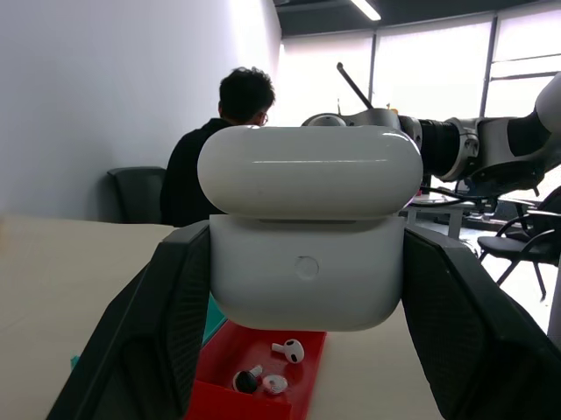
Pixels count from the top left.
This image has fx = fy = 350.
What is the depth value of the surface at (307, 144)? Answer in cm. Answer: 8.1 cm.
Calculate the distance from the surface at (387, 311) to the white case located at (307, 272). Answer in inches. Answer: 0.9 in.
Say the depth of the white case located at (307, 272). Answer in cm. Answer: 8.6 cm.
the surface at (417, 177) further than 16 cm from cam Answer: Nope.
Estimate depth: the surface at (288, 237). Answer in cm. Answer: 8.7 cm.
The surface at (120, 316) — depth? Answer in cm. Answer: 6.2 cm.
